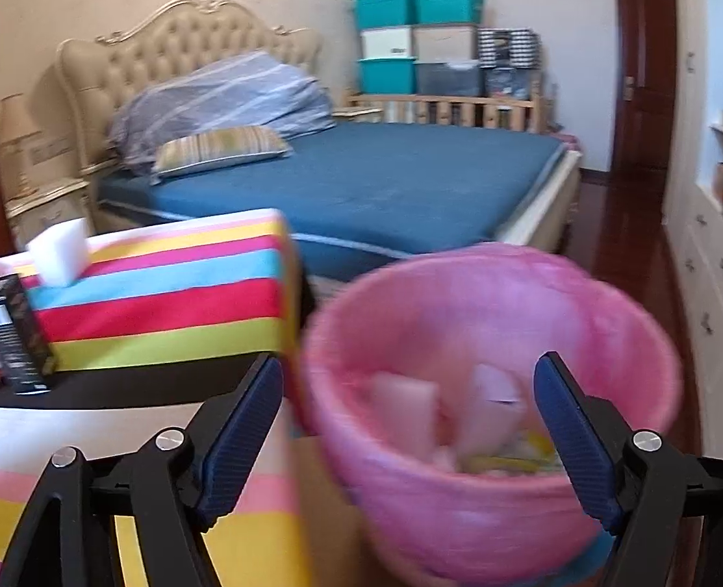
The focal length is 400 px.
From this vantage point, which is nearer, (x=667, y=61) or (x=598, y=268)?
(x=598, y=268)

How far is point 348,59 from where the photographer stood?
10.581 ft

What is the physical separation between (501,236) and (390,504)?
0.87m

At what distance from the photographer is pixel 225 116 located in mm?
1791

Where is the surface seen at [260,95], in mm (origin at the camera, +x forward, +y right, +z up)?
(1905, -562, 1033)

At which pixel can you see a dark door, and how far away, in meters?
[641,76], 2.422 meters

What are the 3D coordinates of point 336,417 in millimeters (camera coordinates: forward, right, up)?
(189, -13, -60)

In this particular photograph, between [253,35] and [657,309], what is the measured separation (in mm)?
2931

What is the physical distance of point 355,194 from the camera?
1017mm

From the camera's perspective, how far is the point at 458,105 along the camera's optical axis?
295.4cm

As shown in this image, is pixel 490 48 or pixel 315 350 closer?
pixel 315 350

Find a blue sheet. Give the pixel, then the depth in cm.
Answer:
(377,180), 113.7 cm

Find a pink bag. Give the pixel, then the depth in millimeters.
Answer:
(488, 413), 333 millimeters

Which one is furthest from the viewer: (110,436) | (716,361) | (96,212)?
(96,212)

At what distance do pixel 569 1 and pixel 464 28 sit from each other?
1230mm

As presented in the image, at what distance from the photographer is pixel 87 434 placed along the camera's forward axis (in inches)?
8.20

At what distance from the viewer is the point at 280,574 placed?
0.15 m

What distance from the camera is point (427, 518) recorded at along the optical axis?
0.507 ft

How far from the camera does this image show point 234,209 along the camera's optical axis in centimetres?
109.2

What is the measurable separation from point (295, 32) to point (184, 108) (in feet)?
4.91

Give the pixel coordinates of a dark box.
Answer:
[15, 341]

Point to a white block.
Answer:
(57, 257)
